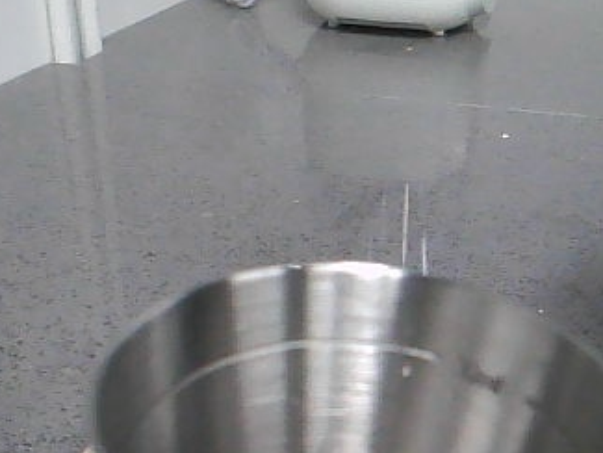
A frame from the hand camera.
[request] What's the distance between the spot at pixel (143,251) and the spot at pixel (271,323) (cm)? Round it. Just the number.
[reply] 44
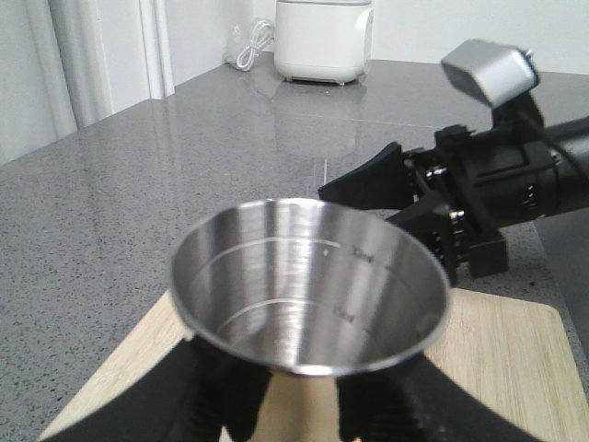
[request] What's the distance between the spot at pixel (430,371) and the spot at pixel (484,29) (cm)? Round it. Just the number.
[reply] 127
